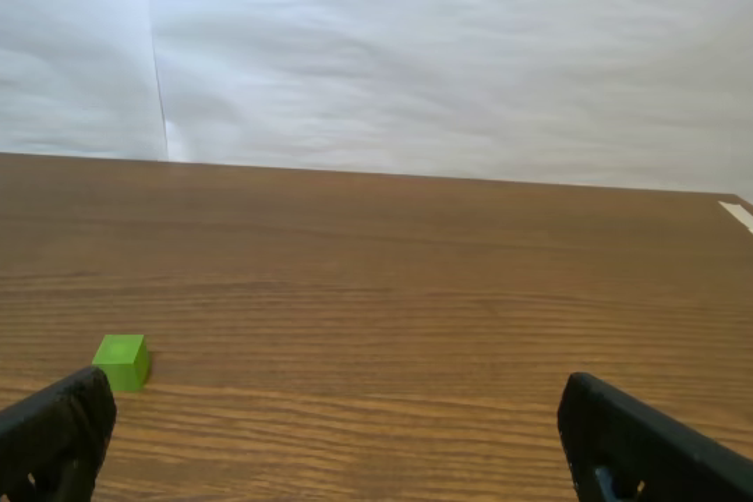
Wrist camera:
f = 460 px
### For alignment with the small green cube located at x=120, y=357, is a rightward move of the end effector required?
no

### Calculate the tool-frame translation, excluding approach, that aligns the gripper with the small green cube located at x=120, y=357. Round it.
14 cm left, 12 cm down

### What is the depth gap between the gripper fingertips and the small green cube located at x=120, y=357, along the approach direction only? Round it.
15 cm

